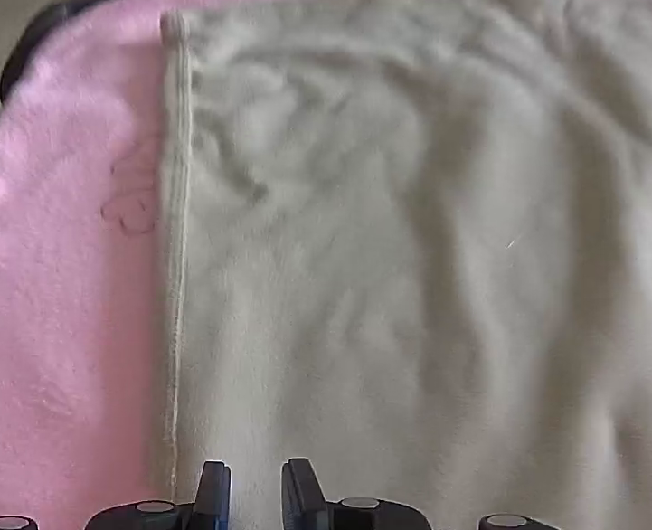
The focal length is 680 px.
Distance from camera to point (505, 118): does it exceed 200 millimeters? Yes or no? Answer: yes
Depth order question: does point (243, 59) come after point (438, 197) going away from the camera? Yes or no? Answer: yes
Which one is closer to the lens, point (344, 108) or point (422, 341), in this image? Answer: point (422, 341)
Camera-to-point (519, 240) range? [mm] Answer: 239 millimeters
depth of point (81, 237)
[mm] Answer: 249 millimeters
